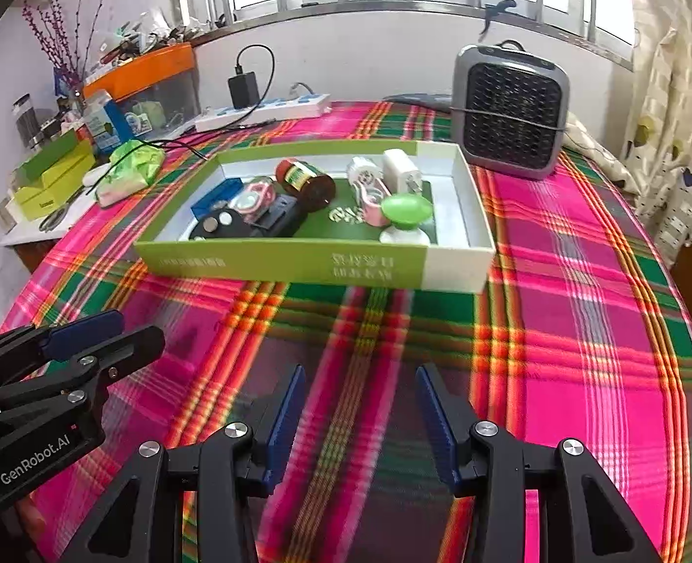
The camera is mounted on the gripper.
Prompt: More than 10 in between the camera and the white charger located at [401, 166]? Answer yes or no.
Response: No

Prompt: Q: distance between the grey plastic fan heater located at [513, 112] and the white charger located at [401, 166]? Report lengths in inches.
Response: 5.3

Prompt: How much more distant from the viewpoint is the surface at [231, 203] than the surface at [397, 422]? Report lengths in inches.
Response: 4.6

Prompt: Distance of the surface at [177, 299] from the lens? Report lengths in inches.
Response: 7.4

